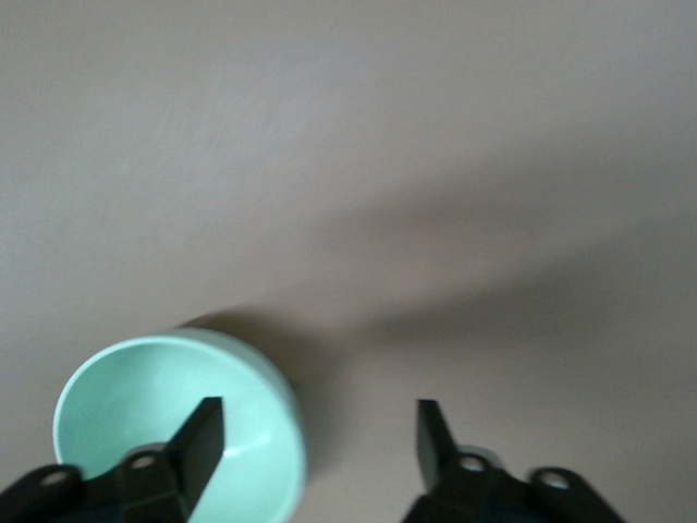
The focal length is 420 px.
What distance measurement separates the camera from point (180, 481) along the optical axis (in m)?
0.115

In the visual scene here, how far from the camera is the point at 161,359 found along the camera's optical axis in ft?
0.817

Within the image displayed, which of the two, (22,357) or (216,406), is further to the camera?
(22,357)

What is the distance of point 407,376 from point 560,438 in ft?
0.340

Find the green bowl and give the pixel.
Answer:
[132, 404]

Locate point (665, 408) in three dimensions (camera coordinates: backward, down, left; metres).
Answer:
(-0.252, 0.087, -0.190)

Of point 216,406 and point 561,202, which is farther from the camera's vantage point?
point 561,202

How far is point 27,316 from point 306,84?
228 mm

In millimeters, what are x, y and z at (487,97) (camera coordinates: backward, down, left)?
(-222, -88, -72)

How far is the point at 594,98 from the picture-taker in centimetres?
21.8

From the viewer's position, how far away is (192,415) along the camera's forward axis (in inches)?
5.41

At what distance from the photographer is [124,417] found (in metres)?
0.249

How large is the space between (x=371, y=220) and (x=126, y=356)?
156 mm

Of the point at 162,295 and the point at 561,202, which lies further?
the point at 162,295

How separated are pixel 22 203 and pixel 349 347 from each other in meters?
0.215

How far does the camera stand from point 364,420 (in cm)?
26.7

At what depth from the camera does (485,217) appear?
0.235m

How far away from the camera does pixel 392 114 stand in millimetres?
227
